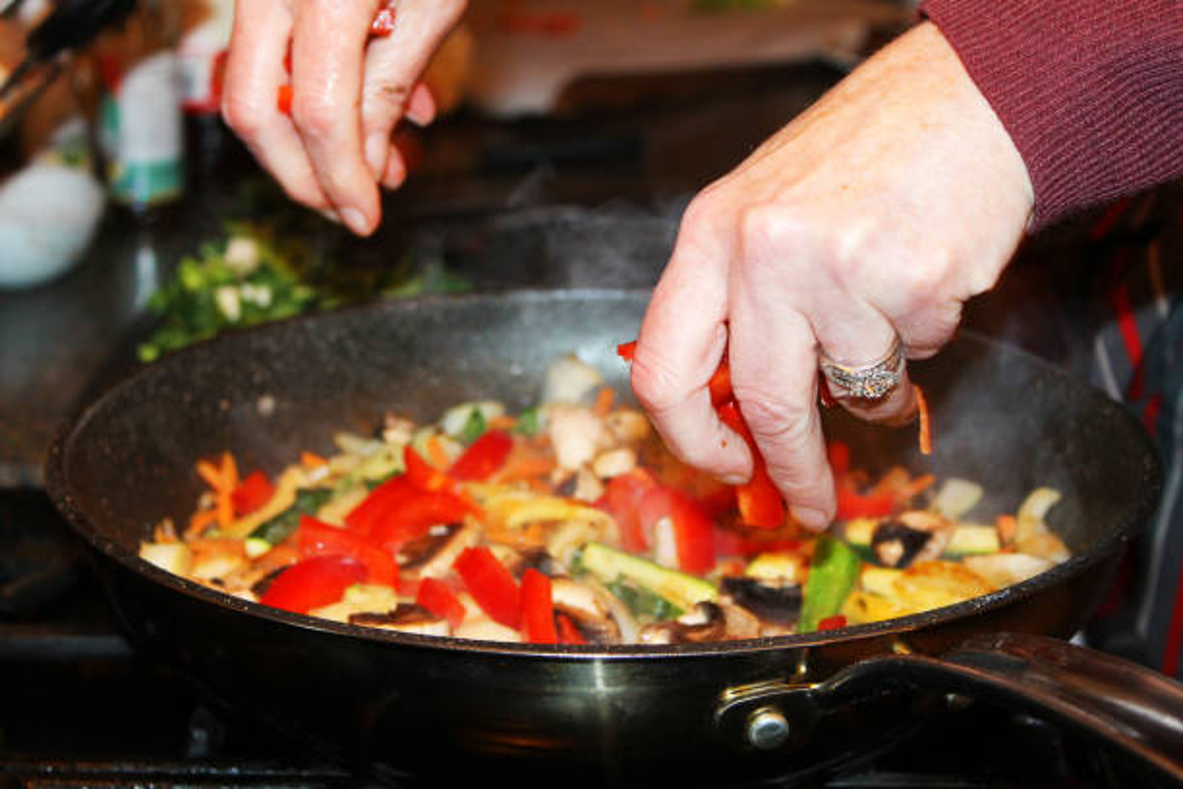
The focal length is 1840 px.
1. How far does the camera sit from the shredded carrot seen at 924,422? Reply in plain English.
Approximately 45.7 centimetres.
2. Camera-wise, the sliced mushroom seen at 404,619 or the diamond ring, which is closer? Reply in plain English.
The nearer one is the diamond ring.
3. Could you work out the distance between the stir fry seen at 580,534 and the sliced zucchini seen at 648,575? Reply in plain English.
The distance is about 3.4 centimetres.
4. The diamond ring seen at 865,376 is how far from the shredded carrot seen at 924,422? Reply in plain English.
Straight line: 5.5 centimetres.
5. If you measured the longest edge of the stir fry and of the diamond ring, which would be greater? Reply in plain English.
The stir fry is the bigger object.
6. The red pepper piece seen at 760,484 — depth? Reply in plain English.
45.6 centimetres, roughly.
